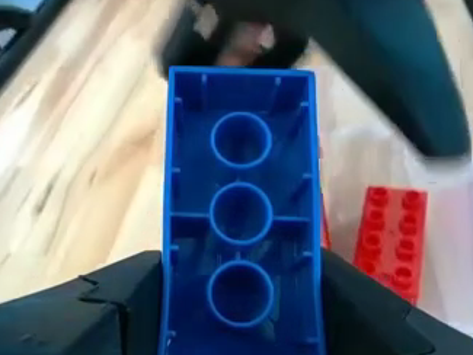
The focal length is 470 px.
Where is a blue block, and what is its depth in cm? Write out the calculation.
Position in the image: (243, 335)
Endpoints: (163, 223), (320, 227)
Size in the image = √((320 − 163)² + (227 − 223)²) = 157 px
Physical size ≈ 3.2 cm
Distance from the camera = focal length × physical size / size in the image = 470 × 3.2 / 157 = 9.6 cm
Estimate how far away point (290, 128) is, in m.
0.108
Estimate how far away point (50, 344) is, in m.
0.046
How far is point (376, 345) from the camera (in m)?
0.066
